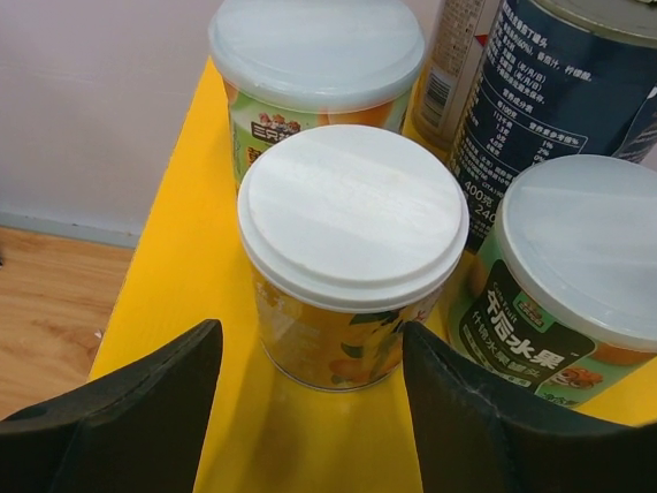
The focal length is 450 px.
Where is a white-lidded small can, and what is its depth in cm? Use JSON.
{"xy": [354, 218], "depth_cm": 11.6}
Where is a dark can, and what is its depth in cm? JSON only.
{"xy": [580, 75], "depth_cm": 13.2}
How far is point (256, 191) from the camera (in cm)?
12.0
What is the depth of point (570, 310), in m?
0.115
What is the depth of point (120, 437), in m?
0.079
